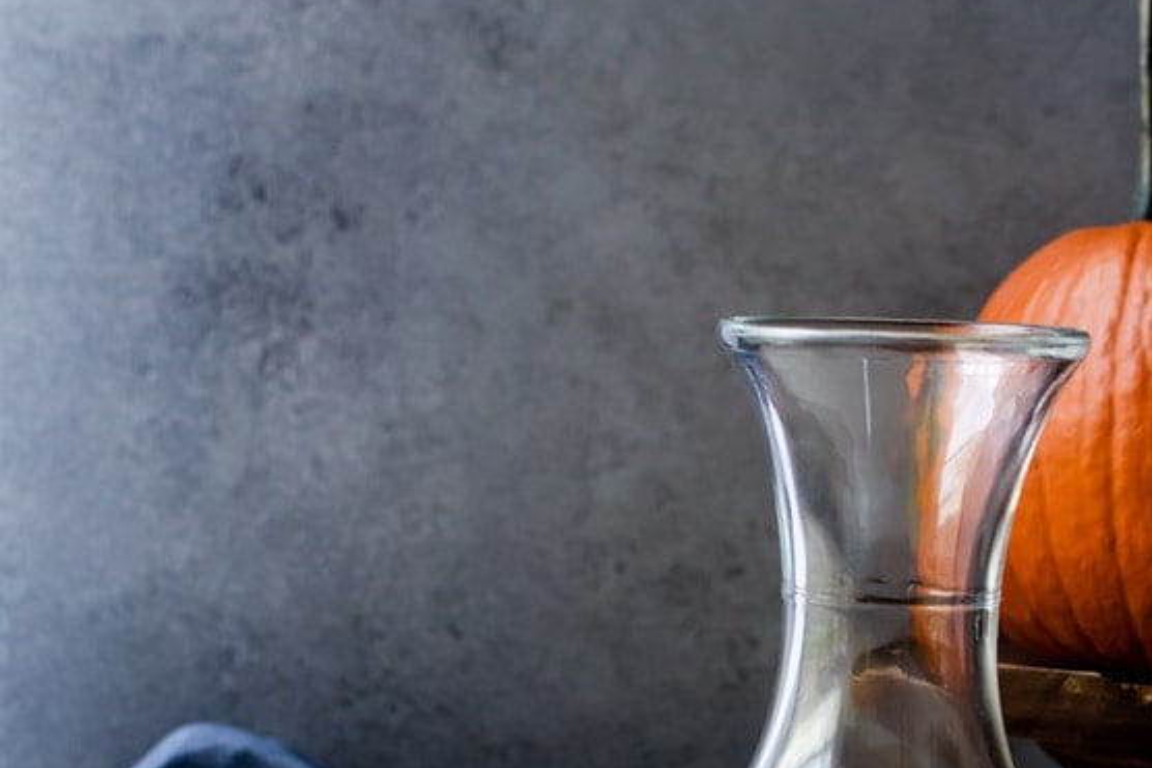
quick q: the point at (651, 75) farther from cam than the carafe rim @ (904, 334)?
Yep
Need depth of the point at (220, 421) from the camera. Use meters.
Roughly 1.333 m from the viewpoint.
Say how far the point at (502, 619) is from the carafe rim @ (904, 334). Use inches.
21.1 in
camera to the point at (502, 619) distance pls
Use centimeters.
Estimated at 136.1 cm.
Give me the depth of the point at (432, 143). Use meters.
It's 1.326 m away.
